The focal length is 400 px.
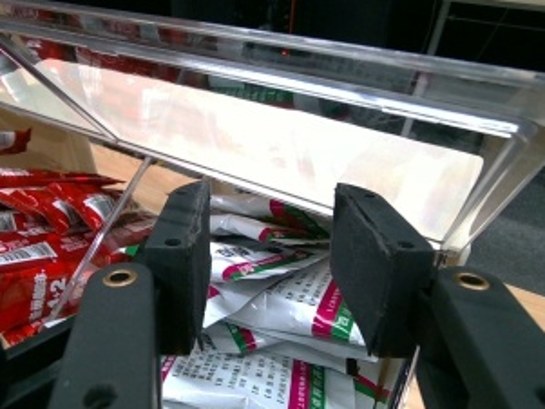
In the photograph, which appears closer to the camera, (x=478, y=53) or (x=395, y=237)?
(x=395, y=237)

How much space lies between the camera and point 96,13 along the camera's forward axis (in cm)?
8.7

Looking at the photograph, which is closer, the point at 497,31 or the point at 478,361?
the point at 478,361

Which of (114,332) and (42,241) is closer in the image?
(114,332)

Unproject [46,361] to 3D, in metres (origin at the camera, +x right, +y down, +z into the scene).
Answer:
(-0.036, 0.025, 0.060)

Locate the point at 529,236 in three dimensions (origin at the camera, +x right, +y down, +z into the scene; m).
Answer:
(0.902, 0.112, 1.459)

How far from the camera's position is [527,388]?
4.9 cm

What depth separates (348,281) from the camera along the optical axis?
94 millimetres

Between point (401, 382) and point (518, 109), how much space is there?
3.12 inches

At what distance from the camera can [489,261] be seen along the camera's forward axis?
4.449 feet

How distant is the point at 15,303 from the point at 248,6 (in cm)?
183.0

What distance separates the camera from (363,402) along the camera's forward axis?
6.29 inches

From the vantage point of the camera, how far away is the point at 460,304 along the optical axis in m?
0.063

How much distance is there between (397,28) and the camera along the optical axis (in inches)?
58.17

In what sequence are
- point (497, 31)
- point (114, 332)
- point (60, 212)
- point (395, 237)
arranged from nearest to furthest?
point (114, 332) → point (395, 237) → point (60, 212) → point (497, 31)

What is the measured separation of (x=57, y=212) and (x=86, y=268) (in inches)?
1.09

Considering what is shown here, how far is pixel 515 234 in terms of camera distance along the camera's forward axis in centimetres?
146.2

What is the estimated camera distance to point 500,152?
0.259 feet

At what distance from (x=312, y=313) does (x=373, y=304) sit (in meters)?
0.071

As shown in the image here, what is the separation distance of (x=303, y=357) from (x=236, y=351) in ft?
0.091

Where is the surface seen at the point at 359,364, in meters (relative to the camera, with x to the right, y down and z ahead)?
(0.036, 0.067, 0.168)

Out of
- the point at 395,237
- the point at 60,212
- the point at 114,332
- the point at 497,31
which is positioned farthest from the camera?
the point at 497,31

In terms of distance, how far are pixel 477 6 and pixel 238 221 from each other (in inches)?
71.04
